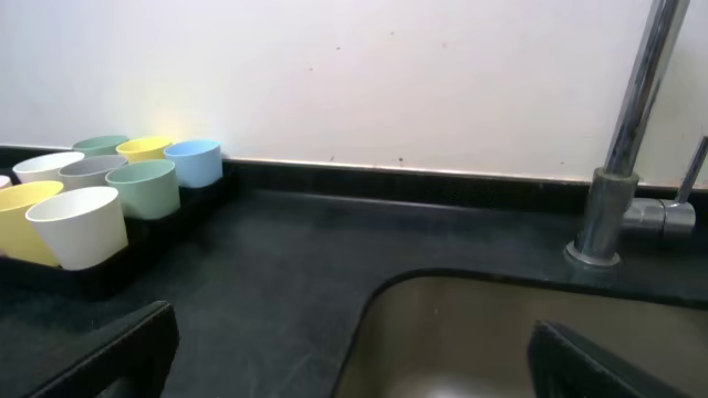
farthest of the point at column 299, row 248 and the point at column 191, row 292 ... the point at column 299, row 248
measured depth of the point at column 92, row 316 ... 33.5 centimetres
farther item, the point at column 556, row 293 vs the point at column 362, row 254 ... the point at column 362, row 254
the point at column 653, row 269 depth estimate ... 34.7 centimetres
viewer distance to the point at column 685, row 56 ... 37.0 centimetres
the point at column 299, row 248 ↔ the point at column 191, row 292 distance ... 11.8 centimetres
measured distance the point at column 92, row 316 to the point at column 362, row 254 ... 26.4 centimetres
